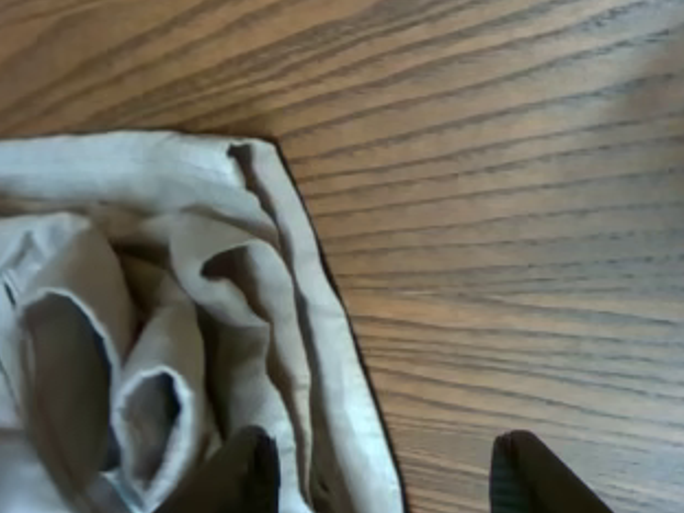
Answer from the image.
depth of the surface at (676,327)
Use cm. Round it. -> 21 cm
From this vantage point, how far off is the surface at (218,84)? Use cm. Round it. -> 26 cm
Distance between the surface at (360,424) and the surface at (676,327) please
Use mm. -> 130 mm
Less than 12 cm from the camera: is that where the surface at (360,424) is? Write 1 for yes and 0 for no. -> 0
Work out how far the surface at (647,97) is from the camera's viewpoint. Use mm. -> 188 mm
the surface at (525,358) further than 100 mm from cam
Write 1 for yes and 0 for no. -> 1
